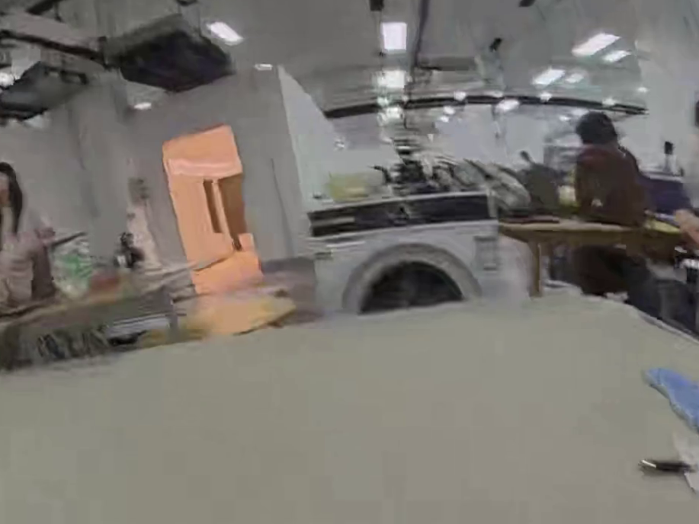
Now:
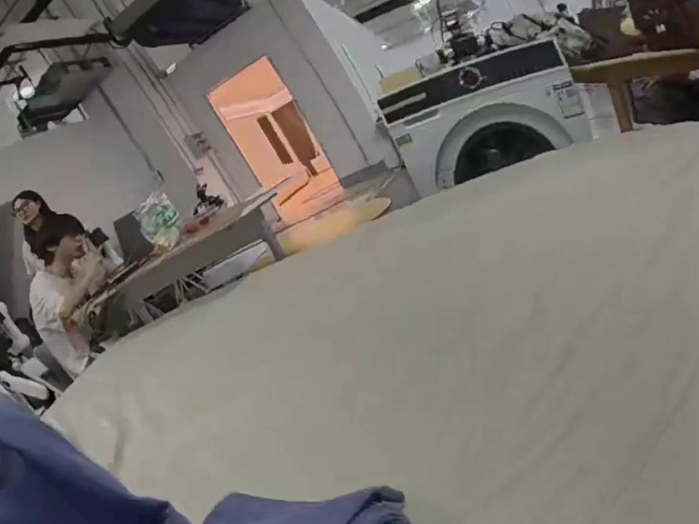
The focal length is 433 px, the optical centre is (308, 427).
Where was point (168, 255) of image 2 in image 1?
[70, 306]
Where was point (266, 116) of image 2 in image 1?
[211, 181]
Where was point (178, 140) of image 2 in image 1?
[122, 180]
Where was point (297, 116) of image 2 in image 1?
[240, 189]
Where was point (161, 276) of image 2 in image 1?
[60, 321]
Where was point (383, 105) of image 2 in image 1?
[312, 218]
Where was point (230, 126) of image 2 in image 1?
[174, 182]
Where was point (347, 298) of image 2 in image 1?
[223, 415]
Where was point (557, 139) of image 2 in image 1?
[467, 290]
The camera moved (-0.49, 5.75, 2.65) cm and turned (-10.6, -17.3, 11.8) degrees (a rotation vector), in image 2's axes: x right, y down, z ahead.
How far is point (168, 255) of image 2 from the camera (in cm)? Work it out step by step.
In image 1: (70, 306)
Lens distortion: too large to triangulate
Depth by eye ≈ 126.0 cm
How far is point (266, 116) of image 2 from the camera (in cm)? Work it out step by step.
In image 1: (211, 181)
Lens distortion: too large to triangulate
Depth by eye ≈ 510.6 cm
